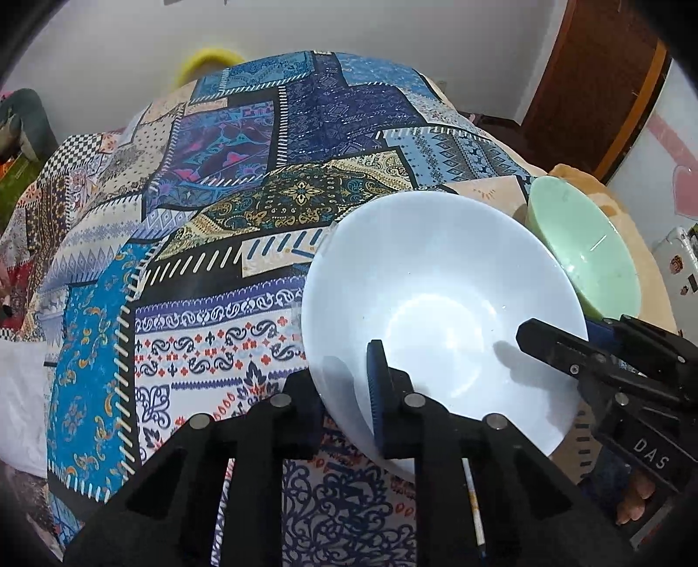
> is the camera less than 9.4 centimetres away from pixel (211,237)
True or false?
false
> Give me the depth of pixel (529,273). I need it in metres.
0.132
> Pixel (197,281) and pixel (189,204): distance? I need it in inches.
6.0
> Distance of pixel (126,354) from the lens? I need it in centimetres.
12.7
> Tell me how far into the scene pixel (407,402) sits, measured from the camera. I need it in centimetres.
7.6
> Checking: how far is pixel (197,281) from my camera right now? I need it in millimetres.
154
